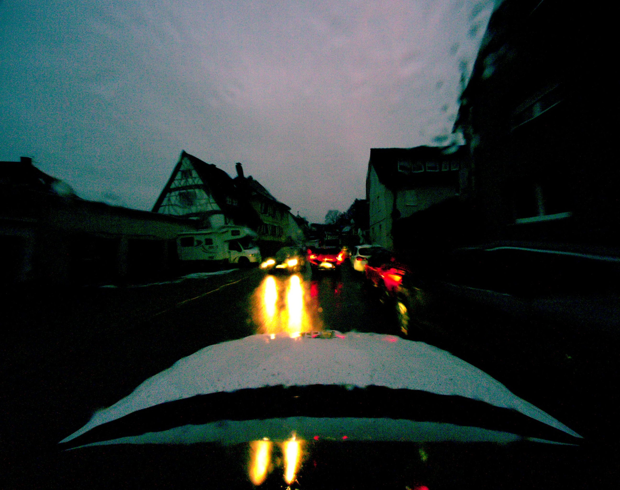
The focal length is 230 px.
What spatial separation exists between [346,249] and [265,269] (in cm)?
962

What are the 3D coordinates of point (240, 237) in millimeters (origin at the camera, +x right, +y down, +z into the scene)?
(-5137, -418, 16101)

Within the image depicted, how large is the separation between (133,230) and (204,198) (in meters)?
9.55

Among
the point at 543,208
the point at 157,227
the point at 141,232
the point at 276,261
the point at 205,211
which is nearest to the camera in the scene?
the point at 543,208

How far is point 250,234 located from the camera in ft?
55.0

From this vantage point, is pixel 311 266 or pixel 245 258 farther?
pixel 245 258

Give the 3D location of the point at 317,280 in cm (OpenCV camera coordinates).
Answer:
(17, 182, 1169)

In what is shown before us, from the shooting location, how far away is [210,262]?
16.4 meters

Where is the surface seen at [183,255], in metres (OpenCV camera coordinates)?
(-9.41, 0.83, 16.65)

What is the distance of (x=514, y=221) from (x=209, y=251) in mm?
16283

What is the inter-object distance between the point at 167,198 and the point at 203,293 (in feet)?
67.3

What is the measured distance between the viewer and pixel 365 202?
28.0 metres

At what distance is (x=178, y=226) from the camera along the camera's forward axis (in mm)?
17703

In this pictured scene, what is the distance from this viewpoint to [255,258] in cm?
1637

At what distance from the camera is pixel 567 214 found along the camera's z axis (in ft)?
18.1

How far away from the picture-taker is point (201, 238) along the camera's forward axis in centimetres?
1644

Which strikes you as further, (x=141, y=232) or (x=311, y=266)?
(x=141, y=232)

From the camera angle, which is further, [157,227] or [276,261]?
[157,227]

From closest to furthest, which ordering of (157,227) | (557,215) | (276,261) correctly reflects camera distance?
1. (557,215)
2. (276,261)
3. (157,227)

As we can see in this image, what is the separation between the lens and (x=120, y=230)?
13.1 m

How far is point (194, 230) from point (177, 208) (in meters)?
8.72

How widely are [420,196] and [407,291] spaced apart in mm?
18453

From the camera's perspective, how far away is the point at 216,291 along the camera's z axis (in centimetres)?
806
